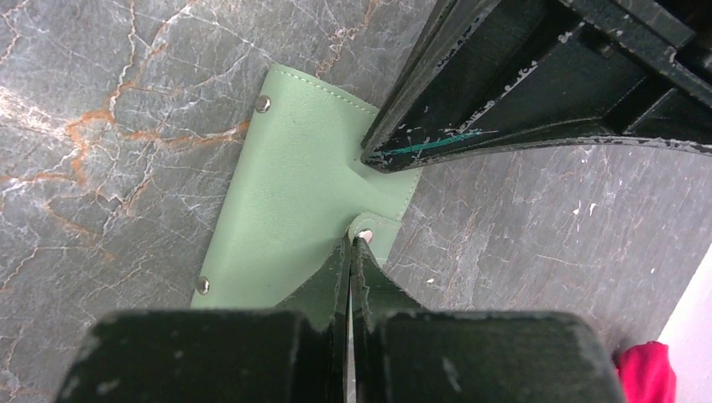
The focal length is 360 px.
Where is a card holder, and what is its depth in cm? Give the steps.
Pixel: (290, 193)
Endpoints: (230, 183), (394, 238)
Size in pixels = √((394 − 230)² + (238 − 183)²) = 173 px
True size ≈ 7.6 cm
Depth = focal length × true size ÷ size in pixels = 360 × 7.6 ÷ 173 = 15.8 cm
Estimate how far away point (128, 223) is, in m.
0.130
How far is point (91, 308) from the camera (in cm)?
13.0
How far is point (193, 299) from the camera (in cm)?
14.7
